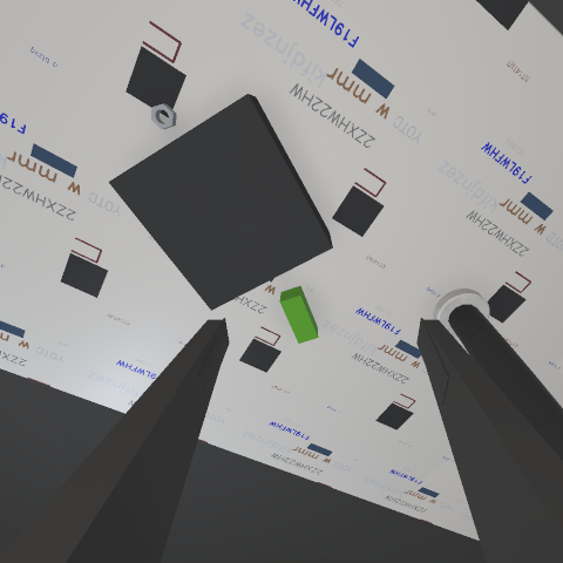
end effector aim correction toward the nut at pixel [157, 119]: 21.0 cm to the left, 7.4 cm up
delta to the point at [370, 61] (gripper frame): 5.8 cm to the right, 13.7 cm up, 37.4 cm forward
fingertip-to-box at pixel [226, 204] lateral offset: 11.9 cm to the left
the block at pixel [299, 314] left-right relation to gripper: left
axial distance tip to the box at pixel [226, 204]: 28.8 cm
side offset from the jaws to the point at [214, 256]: 14.4 cm to the left
